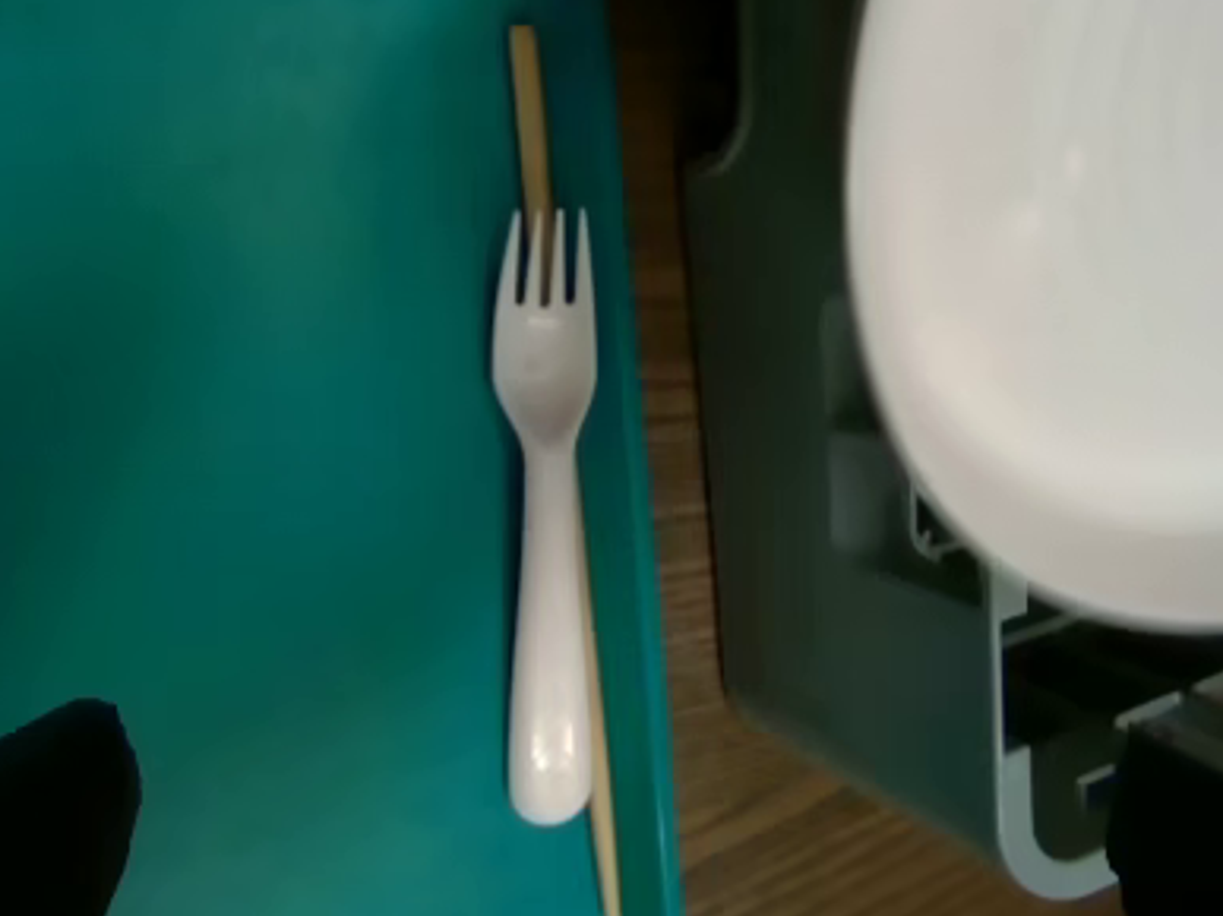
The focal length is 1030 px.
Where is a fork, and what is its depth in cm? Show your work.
Position in the image: (541, 500)
Opposite edges: (545, 219), (545, 822)
Span in the image = 822 - 219 = 603 px
Real span ~ 15.6 cm
Distance from the camera = focal length * real span / span in the image = 1030 * 15.6 / 603 = 26.6 cm
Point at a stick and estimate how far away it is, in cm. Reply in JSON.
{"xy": [529, 108], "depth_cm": 24.7}
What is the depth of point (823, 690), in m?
0.256
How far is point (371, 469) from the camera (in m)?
0.246
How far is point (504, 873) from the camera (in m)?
0.271
